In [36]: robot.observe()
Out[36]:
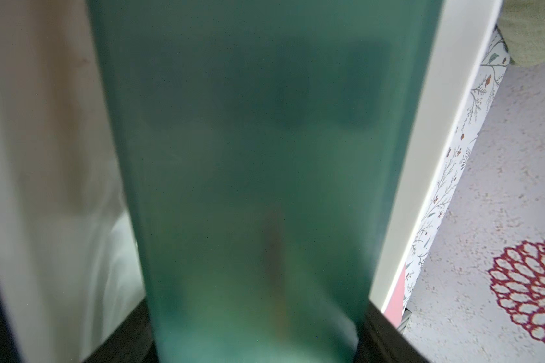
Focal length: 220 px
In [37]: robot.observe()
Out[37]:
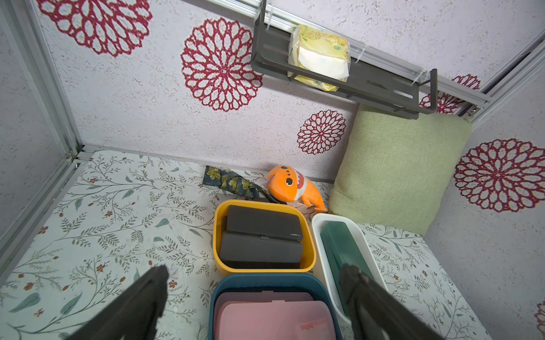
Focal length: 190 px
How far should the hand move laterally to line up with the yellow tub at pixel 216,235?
left 3.8 inches
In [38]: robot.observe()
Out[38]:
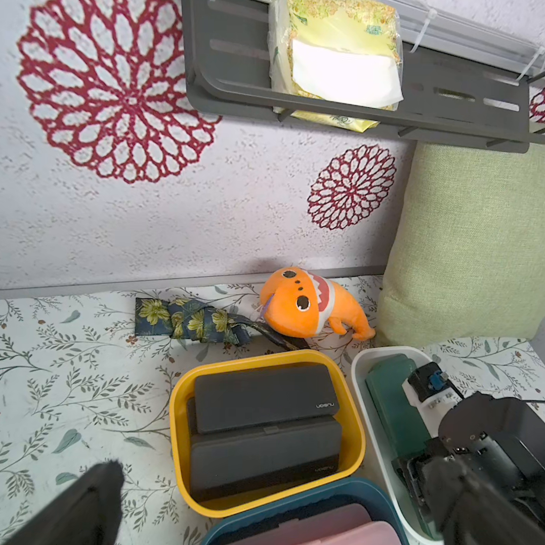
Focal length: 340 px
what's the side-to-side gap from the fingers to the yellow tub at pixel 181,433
left 4.8 inches
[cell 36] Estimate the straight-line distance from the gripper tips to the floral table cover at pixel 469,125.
13.1 inches
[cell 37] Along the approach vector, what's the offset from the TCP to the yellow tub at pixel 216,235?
10.0 inches
